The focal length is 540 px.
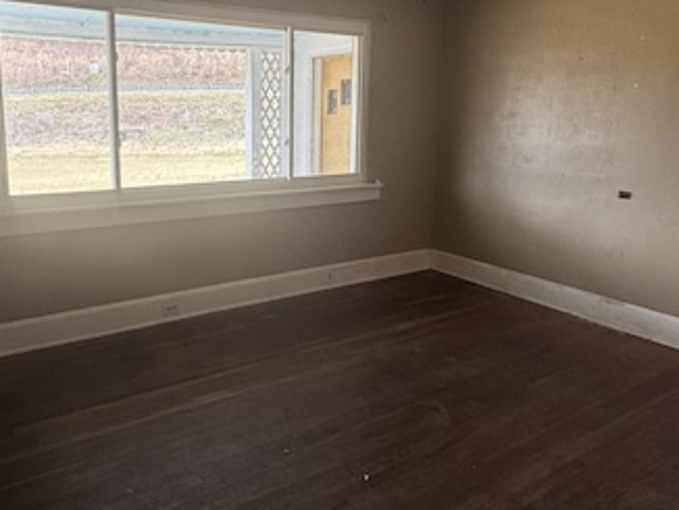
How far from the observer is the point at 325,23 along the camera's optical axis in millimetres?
3958

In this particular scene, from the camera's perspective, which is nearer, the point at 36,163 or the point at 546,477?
the point at 546,477

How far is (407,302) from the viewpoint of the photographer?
423 centimetres

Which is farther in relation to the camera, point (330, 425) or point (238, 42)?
point (238, 42)

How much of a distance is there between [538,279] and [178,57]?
10.3ft

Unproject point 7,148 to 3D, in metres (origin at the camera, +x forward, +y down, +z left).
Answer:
(2.77, -0.60, 1.89)

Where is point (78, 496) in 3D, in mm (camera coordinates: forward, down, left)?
(1976, 887, 983)

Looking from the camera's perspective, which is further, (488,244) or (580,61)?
(488,244)

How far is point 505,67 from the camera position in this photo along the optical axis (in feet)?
14.2

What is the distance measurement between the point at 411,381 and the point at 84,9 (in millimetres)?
2788

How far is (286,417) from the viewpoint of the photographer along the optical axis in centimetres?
260

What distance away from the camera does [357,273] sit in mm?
4650

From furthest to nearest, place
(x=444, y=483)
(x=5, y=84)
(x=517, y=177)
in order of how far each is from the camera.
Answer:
(x=517, y=177) → (x=5, y=84) → (x=444, y=483)

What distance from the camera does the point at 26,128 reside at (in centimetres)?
281

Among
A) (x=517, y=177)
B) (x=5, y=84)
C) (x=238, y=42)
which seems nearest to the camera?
(x=5, y=84)

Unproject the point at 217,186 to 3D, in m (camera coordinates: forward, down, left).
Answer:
(3.68, -0.50, 0.88)

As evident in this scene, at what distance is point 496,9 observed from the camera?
4.29 meters

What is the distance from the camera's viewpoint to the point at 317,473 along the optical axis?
7.33 ft

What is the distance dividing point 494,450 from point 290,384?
3.30 ft

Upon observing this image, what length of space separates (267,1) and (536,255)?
2.77m

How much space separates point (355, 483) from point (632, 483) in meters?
1.06

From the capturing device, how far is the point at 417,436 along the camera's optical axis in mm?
2541

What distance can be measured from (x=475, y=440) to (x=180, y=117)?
2.56m
